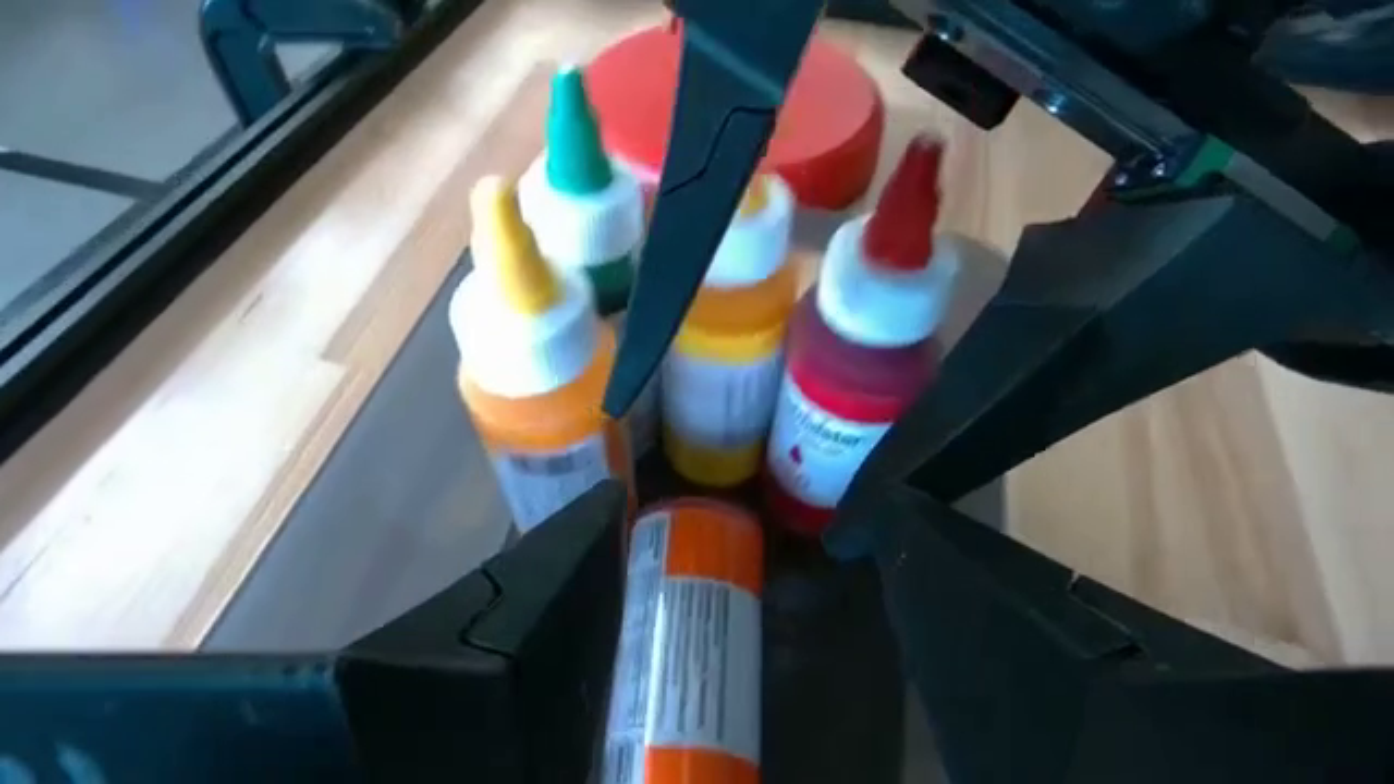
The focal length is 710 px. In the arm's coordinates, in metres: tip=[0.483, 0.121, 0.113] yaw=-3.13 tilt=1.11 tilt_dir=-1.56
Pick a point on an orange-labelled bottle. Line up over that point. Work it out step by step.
Orange-labelled bottle: at (687, 634)
Where the gripper would land: (749, 678)
Gap right in the image ≈ -0.014 m
Gap up in the image ≈ 0.008 m
Image right, in the arm's axes = (cos(yaw), sin(yaw)) = (cos(-3.13), sin(-3.13)) = (-1.000, -0.012)
Image up, in the arm's axes = (-sin(yaw), cos(yaw)) = (0.012, -1.000)
Move = gap right * image right + gap up * image up = -0.014 * (-1.000, -0.012) + 0.008 * (0.012, -1.000) = (0.014, -0.008) m
Goal = tip + move = (0.483, 0.121) + (0.014, -0.008) = (0.497, 0.113) m
Distance to move = sqrt(0.014^2 + (-0.008)^2) = 0.016 m
Lined up to begin with (within 0.02 m)? 0.016 < 0.02, so yes
